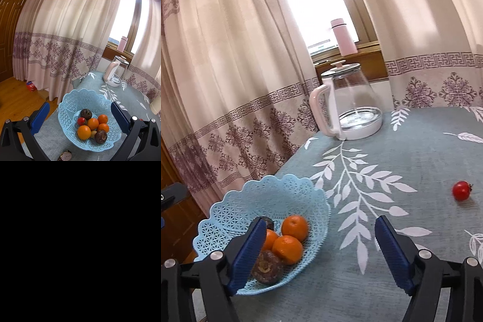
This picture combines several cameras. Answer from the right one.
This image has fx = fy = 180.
Of pixel [254, 227] and the small red tomato near [462, 191], the more remote from the camera is the small red tomato near [462, 191].
Depth-wise, pixel [426, 133] exceeds pixel [352, 272] by 194 mm.
Of pixel [371, 277] and pixel [456, 182], the more distant from the viewpoint is pixel [456, 182].
The distance separating the small red tomato near [462, 191] and pixel [352, 272] is roughly 186 mm.
The Euclidean distance from pixel [254, 227] to pixel [426, 133] measures 413 mm.
